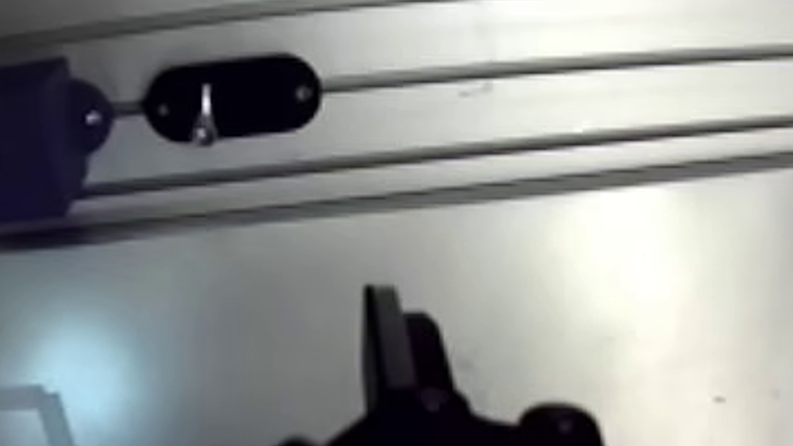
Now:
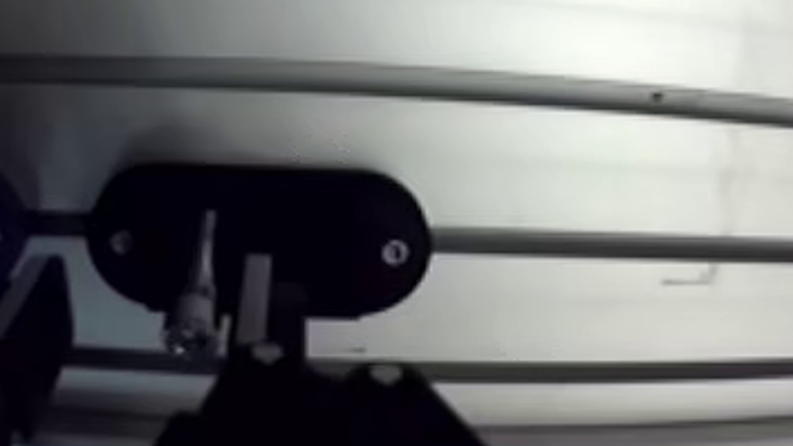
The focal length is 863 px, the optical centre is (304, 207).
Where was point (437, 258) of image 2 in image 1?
[327, 95]
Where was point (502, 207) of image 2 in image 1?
[357, 63]
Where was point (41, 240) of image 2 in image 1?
[121, 118]
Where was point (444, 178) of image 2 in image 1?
[325, 51]
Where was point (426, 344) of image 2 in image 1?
[331, 146]
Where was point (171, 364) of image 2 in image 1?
[198, 181]
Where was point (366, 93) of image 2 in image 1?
[276, 15]
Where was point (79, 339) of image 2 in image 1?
[146, 173]
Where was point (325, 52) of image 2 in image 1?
out of view
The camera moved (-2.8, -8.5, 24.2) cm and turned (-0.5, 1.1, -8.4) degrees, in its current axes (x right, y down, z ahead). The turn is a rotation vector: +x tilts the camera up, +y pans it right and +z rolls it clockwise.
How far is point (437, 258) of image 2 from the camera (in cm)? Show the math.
Match in image 1: (327, 95)
Lens distortion: small
Corrected for the turn = (327, 95) rotated by (0.5, -1.1, 8.4) degrees = (327, 91)
Shift in y = 91 - 258 = -167 px
Pixels from centre = 91 - 207 = -116 px
Depth = (focal length * move down - pixels from centre * move ahead) / shift = (863 * (-8.5) - (-116) * 24.2) / (-167) = (-7335.5 - (-2807.2)) / (-167) = -4528.3 / (-167) = 27.1 cm
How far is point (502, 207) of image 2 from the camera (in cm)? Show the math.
Match in image 1: (357, 63)
Lens distortion: small
Corrected for the turn = (357, 63) rotated by (0.5, -1.1, 8.4) degrees = (362, 64)
Shift in y = 64 - 207 = -143 px
Pixels from centre = 64 - 207 = -143 px
Depth = (focal length * move down - pixels from centre * move ahead) / shift = (863 * (-8.5) - (-143) * 24.2) / (-143) = (-7335.5 - (-3460.6)) / (-143) = -3874.9 / (-143) = 27.1 cm
